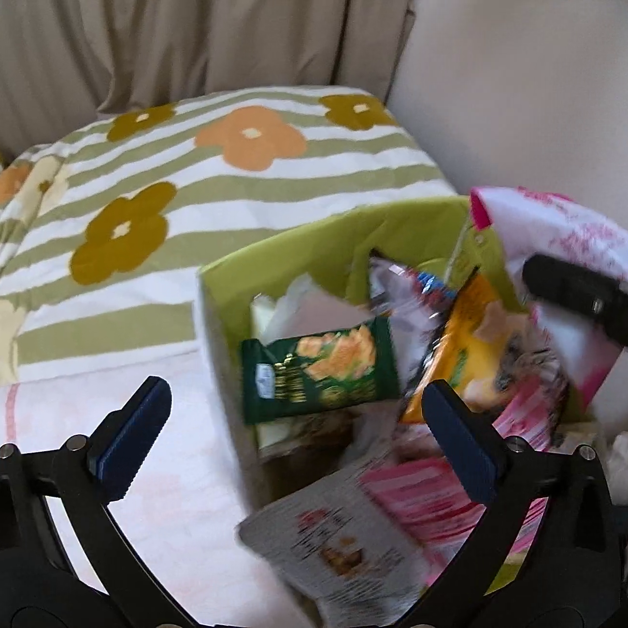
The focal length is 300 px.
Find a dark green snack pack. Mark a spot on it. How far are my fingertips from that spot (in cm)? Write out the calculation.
Where the fingertips would meet: at (298, 375), depth ~ 13.1 cm
Dark green snack pack: at (317, 372), depth ~ 18.8 cm
Forward = object depth - fingertip depth = 18.8 - 13.1 = 5.7 cm
Right of the fingertips ~ 1.2 cm
Down from the fingertips ~ 1.4 cm
Distance = sqrt(forward**2 + right**2 + down**2) = sqrt(5.7**2 + 1.2**2 + 1.4**2) = 6.0 cm
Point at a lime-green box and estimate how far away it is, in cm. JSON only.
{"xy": [293, 242], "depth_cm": 21.5}
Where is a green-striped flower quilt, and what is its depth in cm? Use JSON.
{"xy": [211, 160], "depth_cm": 64.2}
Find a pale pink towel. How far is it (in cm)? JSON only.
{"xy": [163, 459], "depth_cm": 23.7}
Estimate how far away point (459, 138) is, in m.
0.75
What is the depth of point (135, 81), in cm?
78.0
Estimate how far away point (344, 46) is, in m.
0.85
